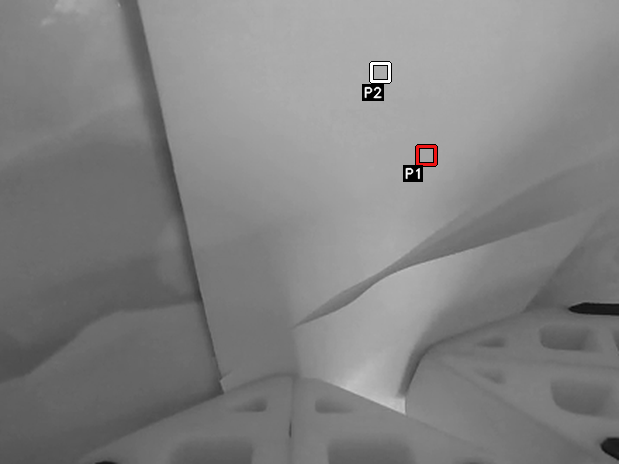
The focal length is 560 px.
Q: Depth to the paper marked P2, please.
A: about 79 mm
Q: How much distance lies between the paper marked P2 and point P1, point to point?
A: about 19 mm
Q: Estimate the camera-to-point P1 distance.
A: about 92 mm
